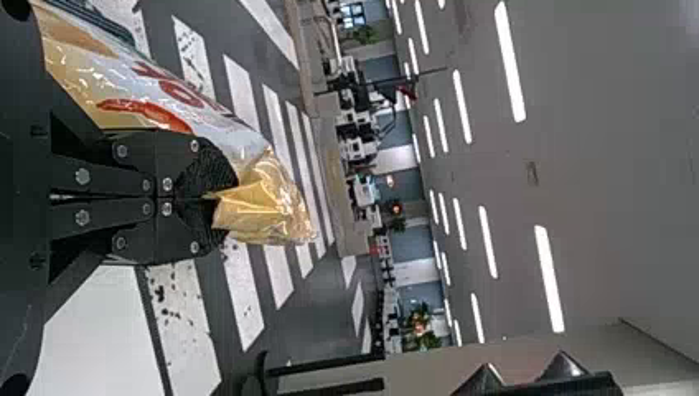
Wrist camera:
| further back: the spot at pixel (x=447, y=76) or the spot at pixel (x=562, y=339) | the spot at pixel (x=447, y=76) |
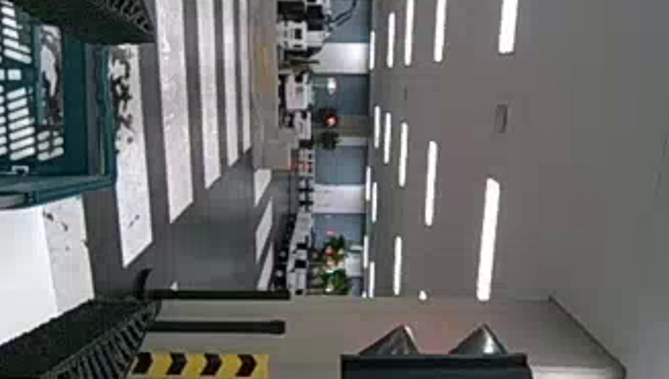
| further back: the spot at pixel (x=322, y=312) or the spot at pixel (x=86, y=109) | the spot at pixel (x=322, y=312) |
